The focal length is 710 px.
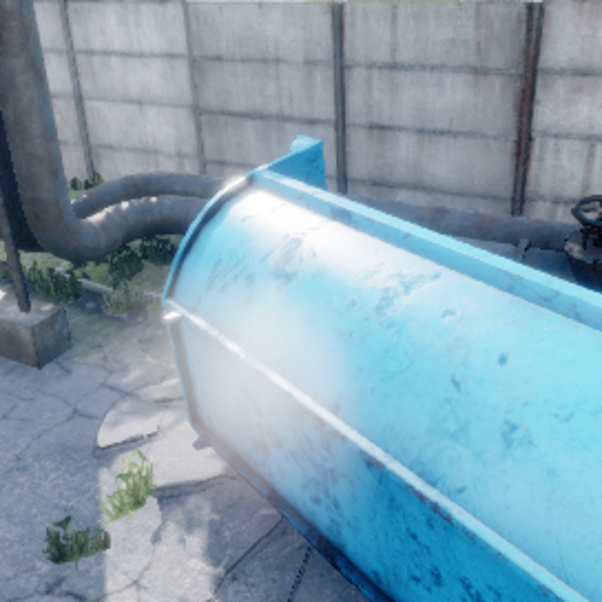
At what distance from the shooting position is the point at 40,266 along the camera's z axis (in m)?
11.4

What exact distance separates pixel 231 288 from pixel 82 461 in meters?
2.85

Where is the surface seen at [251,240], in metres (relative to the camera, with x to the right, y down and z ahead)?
(-0.40, -0.49, 5.54)

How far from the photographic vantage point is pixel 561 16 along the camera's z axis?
946 cm

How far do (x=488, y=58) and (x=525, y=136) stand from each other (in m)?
1.23

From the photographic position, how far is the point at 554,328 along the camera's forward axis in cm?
395

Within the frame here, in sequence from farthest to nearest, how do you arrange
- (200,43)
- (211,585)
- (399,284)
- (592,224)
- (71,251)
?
(200,43), (71,251), (592,224), (211,585), (399,284)

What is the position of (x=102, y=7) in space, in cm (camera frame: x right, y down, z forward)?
(-368, -544, 1276)

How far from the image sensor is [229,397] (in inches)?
226

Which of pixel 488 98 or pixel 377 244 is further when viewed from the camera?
pixel 488 98

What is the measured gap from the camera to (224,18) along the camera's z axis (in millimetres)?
11573

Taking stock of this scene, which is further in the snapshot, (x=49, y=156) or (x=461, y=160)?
(x=461, y=160)

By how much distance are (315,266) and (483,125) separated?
6.49 meters

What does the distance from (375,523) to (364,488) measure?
26 centimetres

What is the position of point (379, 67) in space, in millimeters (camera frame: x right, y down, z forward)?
(1189, -3601, 10775)

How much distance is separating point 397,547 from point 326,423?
882 mm

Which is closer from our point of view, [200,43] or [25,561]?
[25,561]

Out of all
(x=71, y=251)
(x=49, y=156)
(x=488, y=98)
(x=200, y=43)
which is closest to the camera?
(x=49, y=156)

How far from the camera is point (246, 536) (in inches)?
242

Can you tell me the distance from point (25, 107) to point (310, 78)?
4.95m

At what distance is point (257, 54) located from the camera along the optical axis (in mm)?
11608

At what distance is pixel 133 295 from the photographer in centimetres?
986

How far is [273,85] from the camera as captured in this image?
38.6ft
